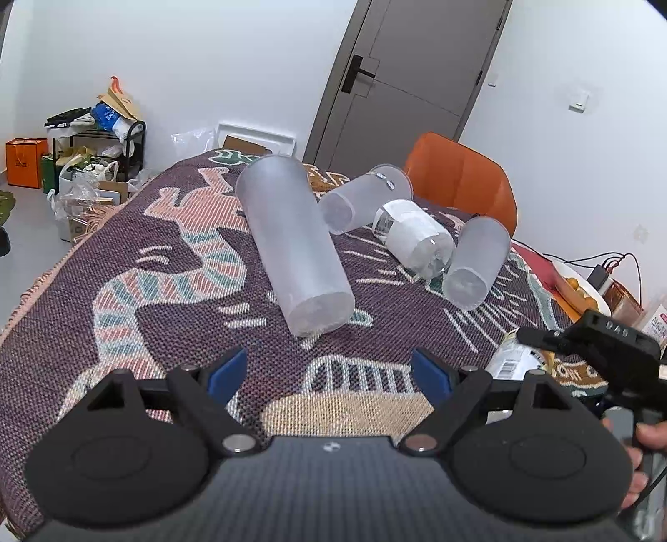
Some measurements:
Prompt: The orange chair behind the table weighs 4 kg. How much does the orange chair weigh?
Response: 4 kg.

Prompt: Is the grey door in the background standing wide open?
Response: No, the grey door is closed.

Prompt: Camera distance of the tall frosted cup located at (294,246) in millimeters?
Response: 240

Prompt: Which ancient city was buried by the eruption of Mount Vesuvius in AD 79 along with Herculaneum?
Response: Pompeii was buried by the eruption along with Herculaneum.

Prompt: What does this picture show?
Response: A robotic or hand-held gripper faces a table covered with a patterned cloth, on which several frosted cylindrical containers are lying.

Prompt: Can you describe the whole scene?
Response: Several translucent cylinders lie on a table draped with a dark purple woven cloth, with a black gripper with blue pads in the foreground. An orange chair stands behind the table near a grey door and white walls. A cluttered rack with bags and boxes is on the left, and a hand holding a device is visible at the right edge.

